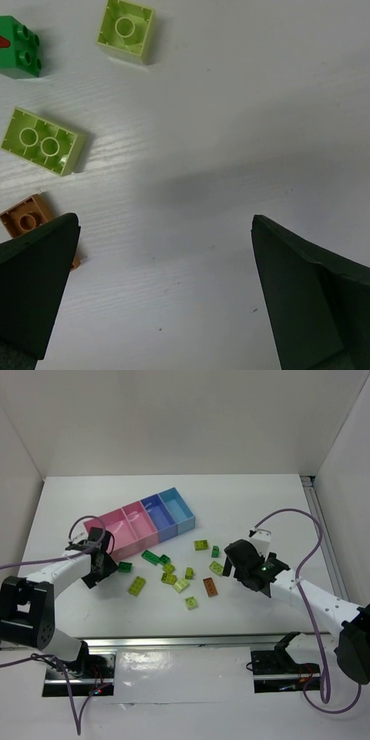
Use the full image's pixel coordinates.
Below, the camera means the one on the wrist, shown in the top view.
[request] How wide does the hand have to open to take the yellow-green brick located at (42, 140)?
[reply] Around 3.1 cm.
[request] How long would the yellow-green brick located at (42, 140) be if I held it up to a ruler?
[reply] Around 5.0 cm.
